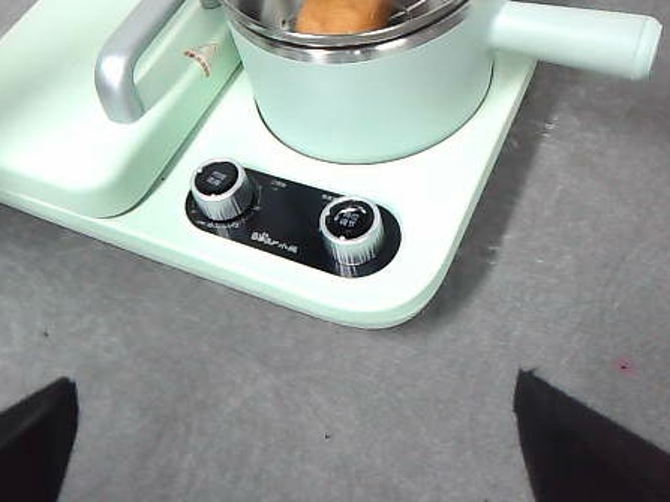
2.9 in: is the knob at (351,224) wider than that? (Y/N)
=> N
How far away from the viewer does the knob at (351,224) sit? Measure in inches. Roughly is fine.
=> 14 in
